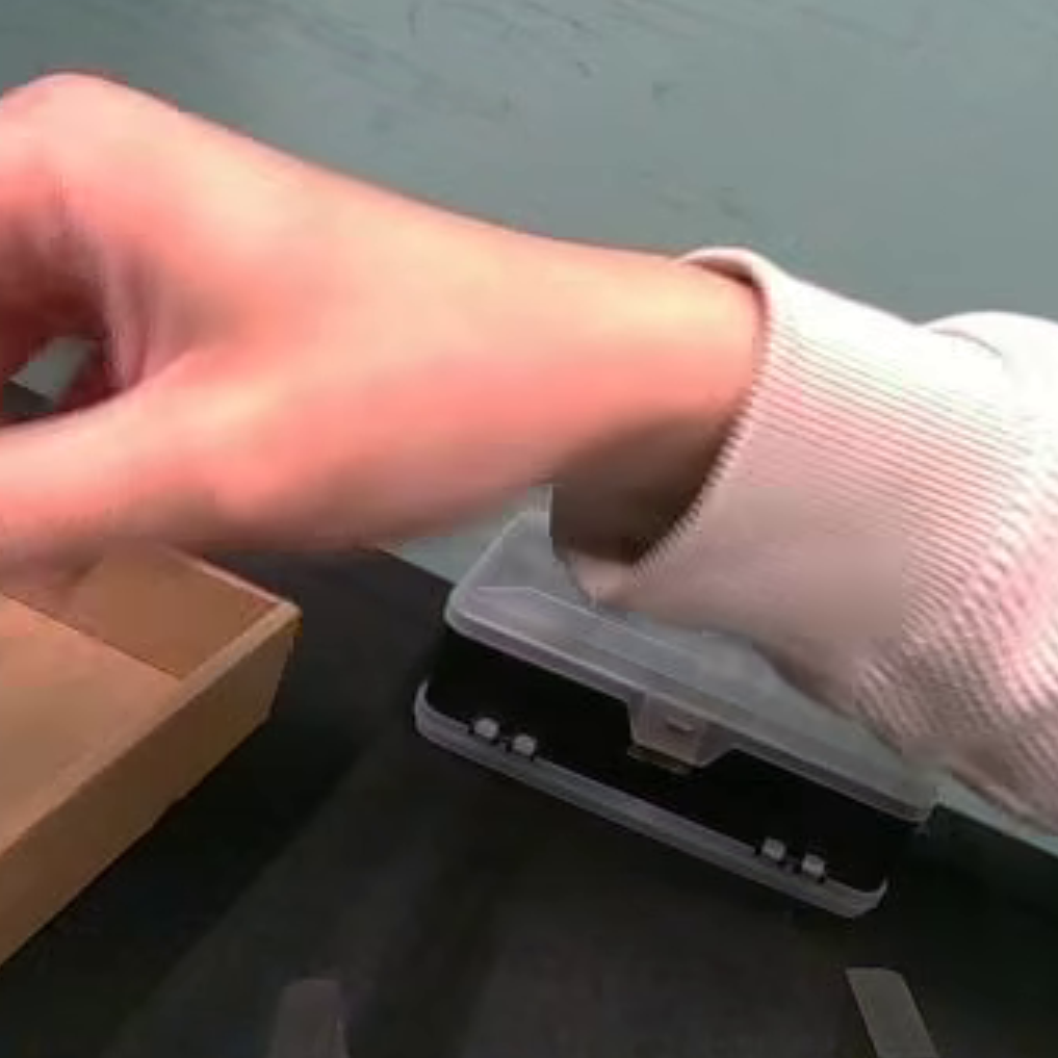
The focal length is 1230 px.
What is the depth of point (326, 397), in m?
0.150
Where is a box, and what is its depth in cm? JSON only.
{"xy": [666, 728], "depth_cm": 36.4}
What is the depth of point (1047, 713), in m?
0.185
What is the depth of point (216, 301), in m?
0.150
